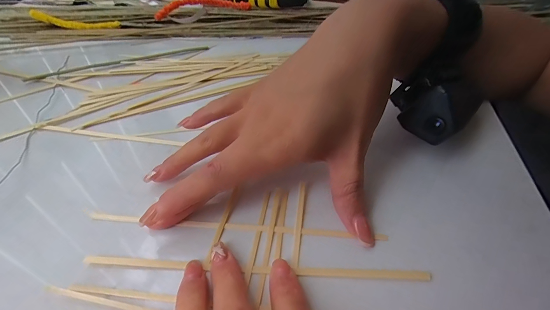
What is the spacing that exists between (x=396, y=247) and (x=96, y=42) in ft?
1.270

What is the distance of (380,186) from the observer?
19.2 cm

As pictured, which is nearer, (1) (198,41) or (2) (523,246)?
(2) (523,246)

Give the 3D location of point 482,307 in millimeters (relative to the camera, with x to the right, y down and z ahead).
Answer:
(95, 70, 134)

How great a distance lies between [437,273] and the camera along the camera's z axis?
144 mm

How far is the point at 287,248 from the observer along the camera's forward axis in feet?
0.516

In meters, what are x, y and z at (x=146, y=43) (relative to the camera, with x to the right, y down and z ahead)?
(-0.154, -0.134, 0.351)

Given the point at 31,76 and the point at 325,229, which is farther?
the point at 31,76

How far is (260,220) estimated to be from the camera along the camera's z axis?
0.555 ft

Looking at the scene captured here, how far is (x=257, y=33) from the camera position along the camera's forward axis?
1.165 feet

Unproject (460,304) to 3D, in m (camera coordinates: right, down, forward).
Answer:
(0.086, 0.069, 0.135)

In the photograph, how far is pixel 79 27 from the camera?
37.0 cm

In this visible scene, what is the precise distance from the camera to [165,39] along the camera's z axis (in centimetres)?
35.5

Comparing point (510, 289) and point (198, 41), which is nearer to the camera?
point (510, 289)

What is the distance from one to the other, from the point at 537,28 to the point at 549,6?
189mm

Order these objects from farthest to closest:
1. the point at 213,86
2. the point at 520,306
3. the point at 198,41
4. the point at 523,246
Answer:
the point at 198,41 → the point at 213,86 → the point at 523,246 → the point at 520,306

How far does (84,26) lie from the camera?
1.214ft

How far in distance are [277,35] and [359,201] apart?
0.853 ft

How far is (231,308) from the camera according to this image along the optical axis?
117 millimetres

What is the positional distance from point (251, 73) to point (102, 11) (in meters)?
0.251

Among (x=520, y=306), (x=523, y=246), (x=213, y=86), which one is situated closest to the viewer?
(x=520, y=306)

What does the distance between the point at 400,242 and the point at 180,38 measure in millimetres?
329

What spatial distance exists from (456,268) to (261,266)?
0.323ft
